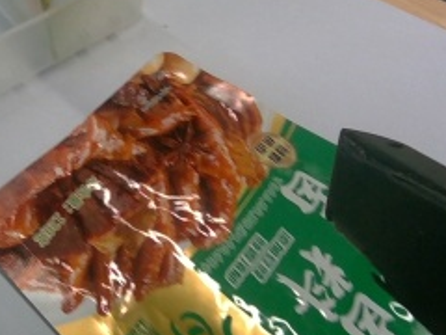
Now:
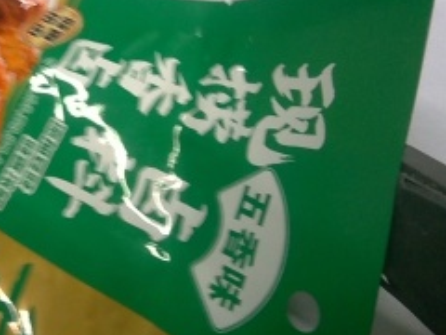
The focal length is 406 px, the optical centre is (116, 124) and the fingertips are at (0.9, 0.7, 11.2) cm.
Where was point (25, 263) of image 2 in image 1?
out of view
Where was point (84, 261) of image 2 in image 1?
out of view
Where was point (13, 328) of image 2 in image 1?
out of view
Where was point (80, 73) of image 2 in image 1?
[304, 199]
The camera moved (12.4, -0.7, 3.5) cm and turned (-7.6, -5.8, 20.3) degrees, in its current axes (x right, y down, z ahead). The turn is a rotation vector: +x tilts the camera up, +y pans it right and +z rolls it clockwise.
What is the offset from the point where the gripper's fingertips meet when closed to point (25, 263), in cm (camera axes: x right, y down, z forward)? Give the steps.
Match in image 1: out of view, so can't triangulate
Estimated depth: about 12.6 cm
Right of the camera = (x - centre x) * depth / focal length = (25 - 116) * 12.6 / 406 = -2.8 cm
Down from the camera = (y - centre y) * depth / focal length = (263 - 124) * 12.6 / 406 = 4.3 cm
Offset = (right, down, depth) - fingertips = (-2.8, 4.3, 12.6) - (0.9, 0.7, 11.2) = (-3.7, 3.6, 1.4) cm
Would the fingertips close on that exact spot? no
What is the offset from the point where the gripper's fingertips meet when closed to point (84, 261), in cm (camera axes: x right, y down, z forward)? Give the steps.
Match in image 1: out of view, so can't triangulate
Estimated depth: about 12.0 cm
Right of the camera = (x - centre x) * depth / focal length = (84 - 116) * 12.0 / 406 = -0.9 cm
Down from the camera = (y - centre y) * depth / focal length = (261 - 124) * 12.0 / 406 = 4.0 cm
Offset = (right, down, depth) - fingertips = (-0.9, 4.0, 12.0) - (0.9, 0.7, 11.2) = (-1.8, 3.3, 0.8) cm
Would the fingertips close on that exact spot? no
